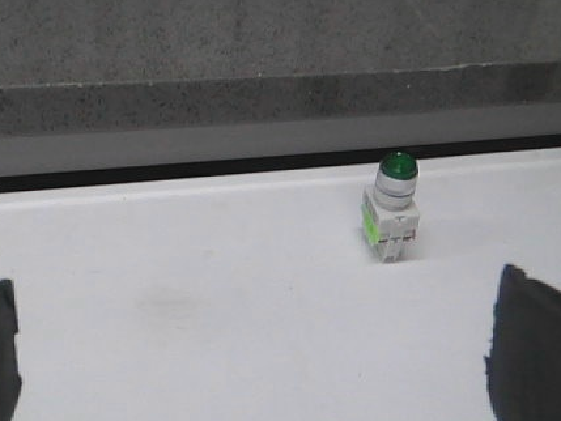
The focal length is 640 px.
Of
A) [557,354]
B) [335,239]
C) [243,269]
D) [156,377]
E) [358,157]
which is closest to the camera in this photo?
[557,354]

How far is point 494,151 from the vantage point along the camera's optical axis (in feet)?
1.94

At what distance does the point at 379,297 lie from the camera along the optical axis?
0.45 m

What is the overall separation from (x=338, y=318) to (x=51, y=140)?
249 mm

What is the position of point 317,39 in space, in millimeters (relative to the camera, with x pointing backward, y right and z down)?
(-511, 30, -137)

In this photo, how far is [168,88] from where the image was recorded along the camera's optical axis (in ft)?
1.48

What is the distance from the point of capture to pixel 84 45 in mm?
477

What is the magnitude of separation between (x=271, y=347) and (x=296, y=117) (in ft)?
0.59

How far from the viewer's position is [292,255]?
0.47 m

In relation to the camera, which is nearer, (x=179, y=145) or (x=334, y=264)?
(x=334, y=264)

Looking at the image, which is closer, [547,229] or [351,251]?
[351,251]

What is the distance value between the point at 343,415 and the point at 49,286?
20.7cm

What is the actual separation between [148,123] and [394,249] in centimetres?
20.1

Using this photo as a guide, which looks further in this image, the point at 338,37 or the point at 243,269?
the point at 338,37

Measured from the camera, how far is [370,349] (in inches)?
16.40

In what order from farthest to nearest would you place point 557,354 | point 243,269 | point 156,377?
point 243,269 > point 156,377 > point 557,354

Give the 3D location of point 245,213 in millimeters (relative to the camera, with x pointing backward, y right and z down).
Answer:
(-496, -27, 3)

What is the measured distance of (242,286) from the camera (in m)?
0.44

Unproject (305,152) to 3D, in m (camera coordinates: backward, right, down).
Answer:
(-0.544, 0.021, -0.050)

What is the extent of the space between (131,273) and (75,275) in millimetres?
38

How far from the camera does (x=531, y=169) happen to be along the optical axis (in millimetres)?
568

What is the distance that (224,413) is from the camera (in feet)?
1.23

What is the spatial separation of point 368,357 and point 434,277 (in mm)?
88
